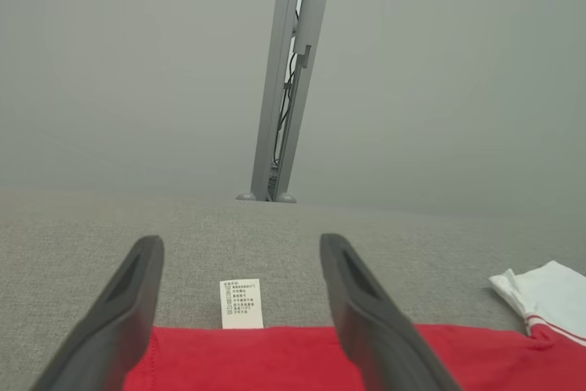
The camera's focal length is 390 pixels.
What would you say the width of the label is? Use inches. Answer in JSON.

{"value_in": 1.0}

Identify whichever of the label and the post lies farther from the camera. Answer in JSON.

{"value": "post"}

